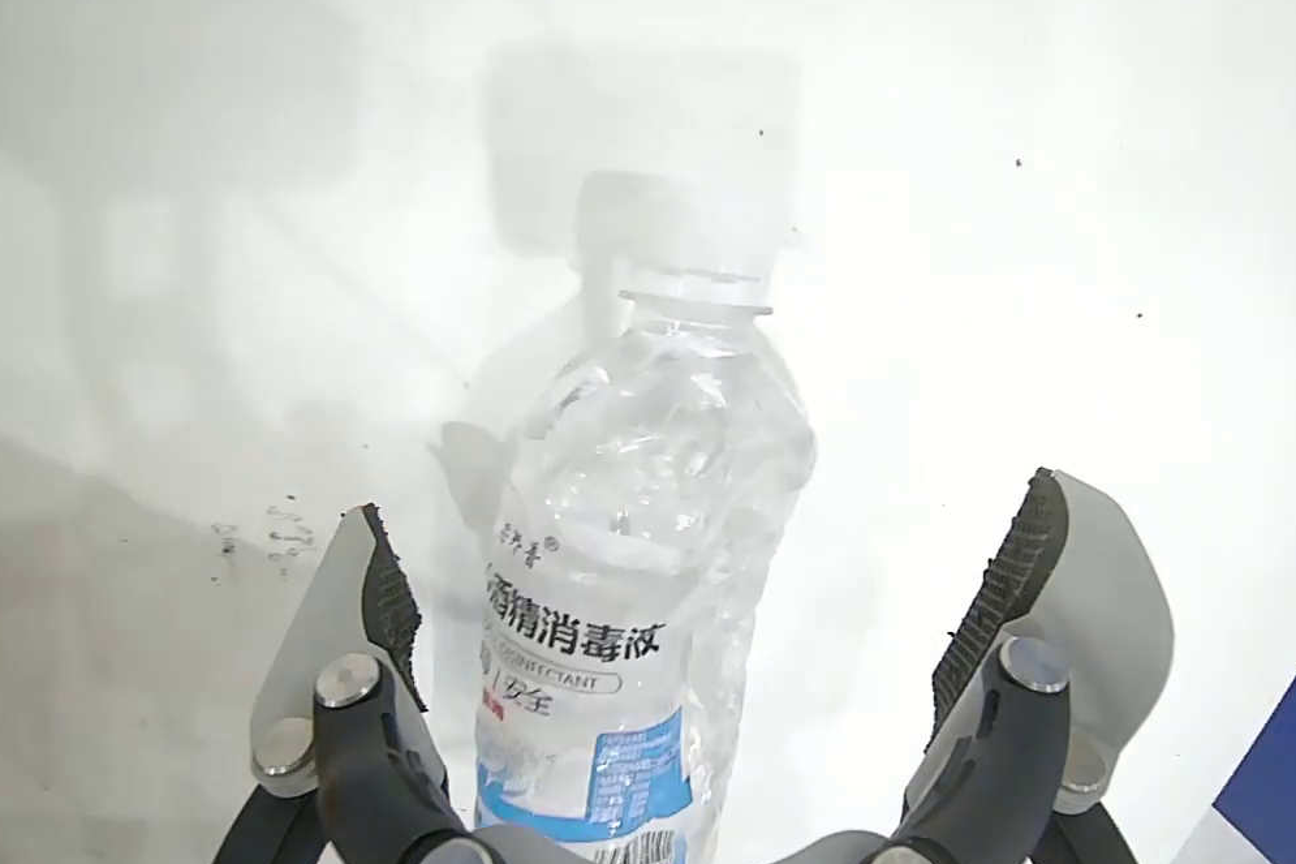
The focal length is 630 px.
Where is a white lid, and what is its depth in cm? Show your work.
Position in the image: (687, 241)
Opposite edges: (579, 227), (777, 250)
Apparent size = √((777 - 579)² + (250 - 227)²) = 199 px
Physical size ≈ 4.8 cm
Distance from the camera = focal length · physical size / apparent size = 630 · 4.8 / 199 = 15.2 cm
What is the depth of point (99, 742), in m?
0.173
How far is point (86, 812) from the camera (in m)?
0.181
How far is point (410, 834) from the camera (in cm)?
6.5
